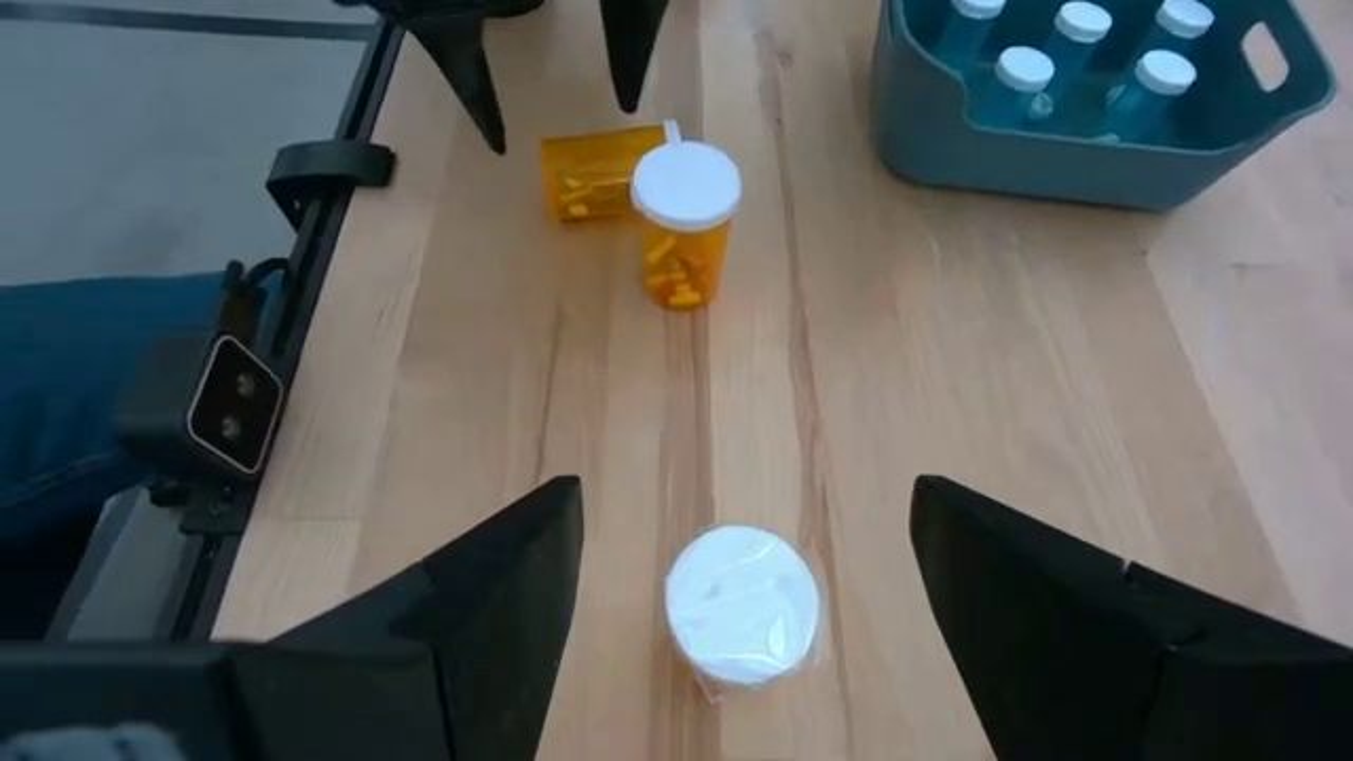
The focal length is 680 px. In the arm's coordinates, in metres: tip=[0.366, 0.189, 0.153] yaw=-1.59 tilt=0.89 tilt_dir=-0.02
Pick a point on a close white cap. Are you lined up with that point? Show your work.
Close white cap: at (745, 605)
Going straight down, the gripper lands at: (712, 622)
Gap right in the picture: about 0.010 m
Gap up in the picture: about 0.005 m
Picture right, in the arm's axes = (cos(yaw), sin(yaw)) = (cos(-1.59), sin(-1.59)) = (-0.019, -1.000)
Picture up, in the arm's axes = (-sin(yaw), cos(yaw)) = (1.000, -0.019)
Move = gap right * picture right + gap up * picture up = 0.010 * (-0.019, -1.000) + 0.005 * (1.000, -0.019) = (0.005, -0.010) m
Target = tip + move = (0.366, 0.189) + (0.005, -0.010) = (0.371, 0.179) m
Distance to move = sqrt(0.005^2 + (-0.010)^2) = 0.011 m
Lined up (within 0.02 m)? 0.011 < 0.02, so yes
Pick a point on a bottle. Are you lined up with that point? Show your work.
Bottle: at (1163, 81)
Going straight down, the gripper lands at: (712, 622)
Gap right in the picture: about 0.229 m
Gap up in the picture: about 0.260 m
Picture right, in the arm's axes = (cos(yaw), sin(yaw)) = (cos(-1.59), sin(-1.59)) = (-0.019, -1.000)
Picture up, in the arm's axes = (-sin(yaw), cos(yaw)) = (1.000, -0.019)
Move = gap right * picture right + gap up * picture up = 0.229 * (-0.019, -1.000) + 0.260 * (1.000, -0.019) = (0.256, -0.234) m
Target = tip + move = (0.366, 0.189) + (0.256, -0.234) = (0.622, -0.045) m
Distance to move = sqrt(0.256^2 + (-0.234)^2) = 0.347 m
Lined up (within 0.02 m)? 0.347 >= 0.02, so no
